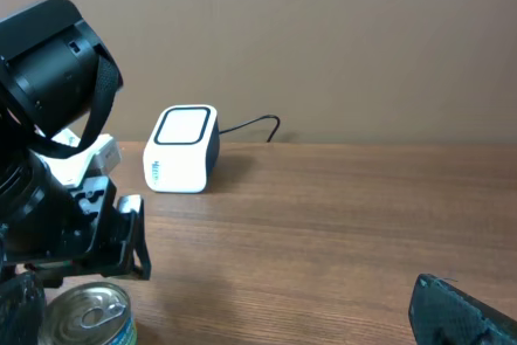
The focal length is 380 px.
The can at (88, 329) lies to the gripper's left.
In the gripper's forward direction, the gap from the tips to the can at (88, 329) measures 5.2 inches.
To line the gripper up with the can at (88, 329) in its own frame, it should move 4.2 inches to the left and 6.7 inches down.
